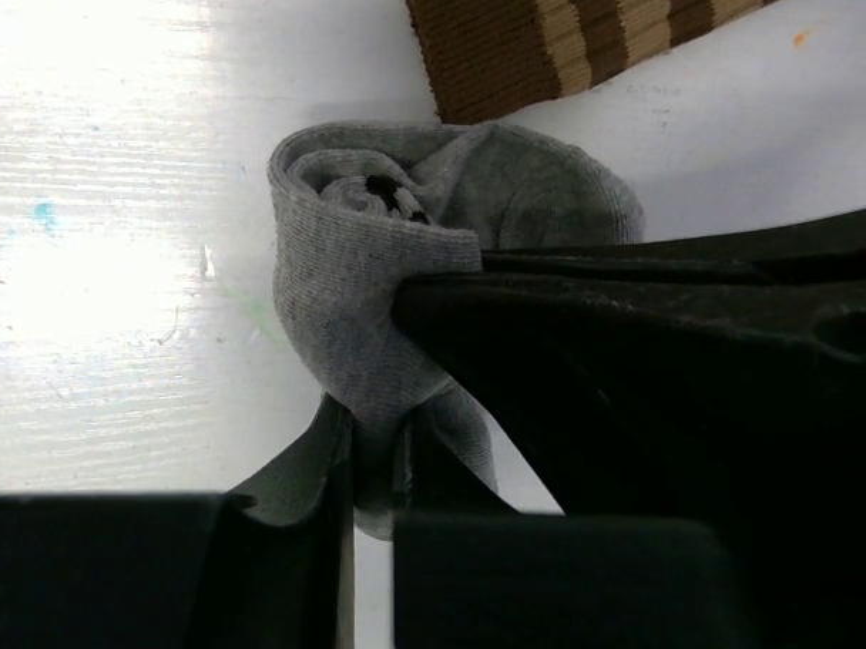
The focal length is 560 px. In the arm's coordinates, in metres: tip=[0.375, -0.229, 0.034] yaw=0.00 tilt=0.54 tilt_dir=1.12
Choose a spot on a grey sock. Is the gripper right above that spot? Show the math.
Grey sock: at (408, 229)
Going straight down, the gripper lands at: (369, 360)
Gap right in the picture ≈ -0.001 m
Gap up in the picture ≈ 0.051 m
Picture right, in the arm's axes = (cos(yaw), sin(yaw)) = (cos(0.00), sin(0.00)) = (1.000, 0.000)
Picture up, in the arm's axes = (-sin(yaw), cos(yaw)) = (0.000, 1.000)
Move = gap right × picture right + gap up × picture up = -0.001 × (1.000, 0.000) + 0.051 × (0.000, 1.000) = (-0.001, 0.051) m
Target = tip + move = (0.375, -0.229) + (-0.001, 0.051) = (0.374, -0.178) m
Distance to move = √((-0.001)² + 0.051²) = 0.051 m
Lined up (within 0.02 m)? 0.051 ≥ 0.02, so no
